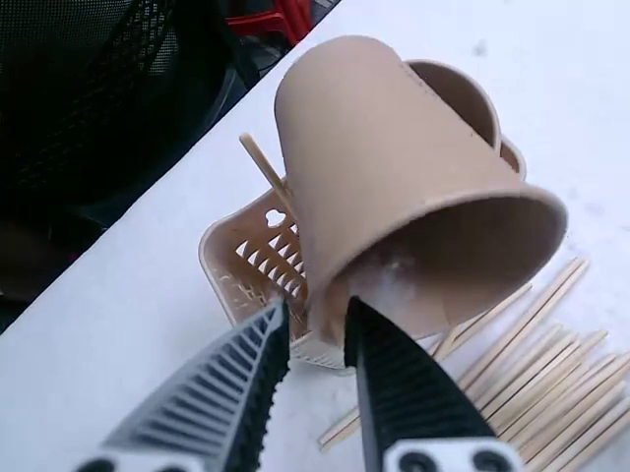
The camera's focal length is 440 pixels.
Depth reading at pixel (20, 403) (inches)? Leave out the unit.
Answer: 15.9
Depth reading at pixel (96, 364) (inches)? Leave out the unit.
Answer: 15.6
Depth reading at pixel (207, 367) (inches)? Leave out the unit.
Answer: 3.9
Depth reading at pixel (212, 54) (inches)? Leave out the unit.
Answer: 28.7
